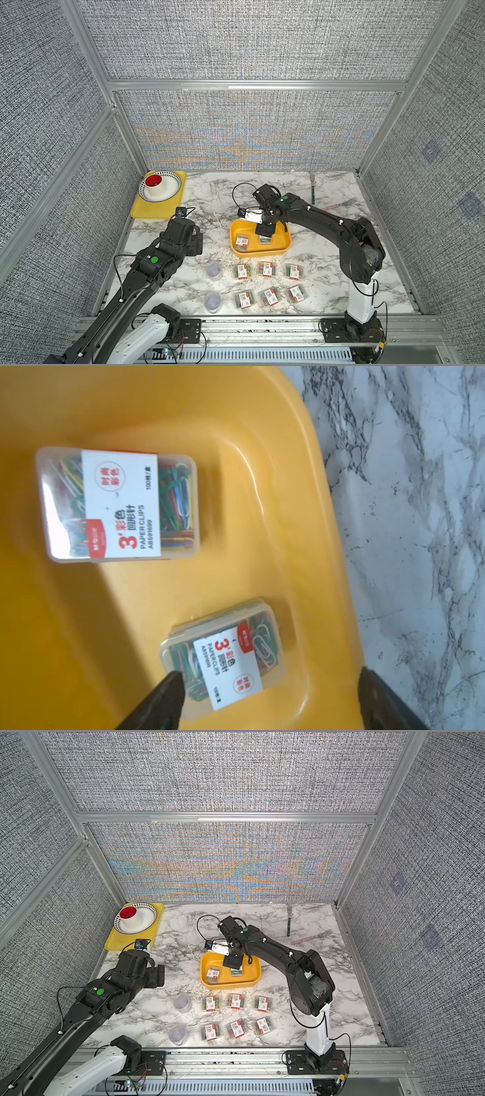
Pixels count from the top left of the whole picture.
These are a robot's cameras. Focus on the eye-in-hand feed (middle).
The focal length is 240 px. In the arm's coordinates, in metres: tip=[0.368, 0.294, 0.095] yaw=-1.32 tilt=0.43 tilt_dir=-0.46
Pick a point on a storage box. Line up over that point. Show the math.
Storage box: at (273, 492)
Spot straight below the gripper: (251, 633)
Offset right in the image ≈ 0.016 m
Offset up in the image ≈ 0.076 m
Image right, in the arm's axes = (cos(yaw), sin(yaw)) = (cos(-1.32), sin(-1.32)) = (0.248, -0.969)
Image up, in the arm's axes = (-sin(yaw), cos(yaw)) = (0.969, 0.248)
Move = offset right × image right + offset up × image up = 0.016 × (0.248, -0.969) + 0.076 × (0.969, 0.248) = (0.078, 0.003) m
Goal = tip + move = (0.368, 0.294) + (0.078, 0.003) = (0.446, 0.297) m
Distance to move = √(0.078² + 0.003²) = 0.078 m
Already lined up (within 0.02 m)? 0.078 ≥ 0.02, so no
